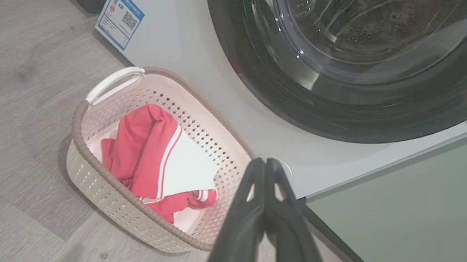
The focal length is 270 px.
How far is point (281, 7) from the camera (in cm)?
45.1
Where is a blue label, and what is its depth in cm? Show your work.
Location: (121, 18)
Opposite edges: (105, 9), (136, 28)
Apparent span = sqrt((136 - 105)^2 + (28 - 9)^2) = 36 px
True span: about 7.6 cm
Distance = focal length * true span / apparent span = 270 * 7.6 / 36 = 57.0 cm
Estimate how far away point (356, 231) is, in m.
0.76
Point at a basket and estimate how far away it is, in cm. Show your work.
Location: (148, 86)
Opposite edges: (107, 216), (208, 108)
Apparent span = sqrt((208 - 107)^2 + (216 - 108)^2) = 148 px
True span: about 26.3 cm
Distance = focal length * true span / apparent span = 270 * 26.3 / 148 = 48.0 cm
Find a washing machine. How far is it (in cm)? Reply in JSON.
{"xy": [363, 51], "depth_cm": 46.7}
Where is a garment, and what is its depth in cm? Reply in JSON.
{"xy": [155, 160], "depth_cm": 44.8}
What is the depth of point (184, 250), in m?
0.45
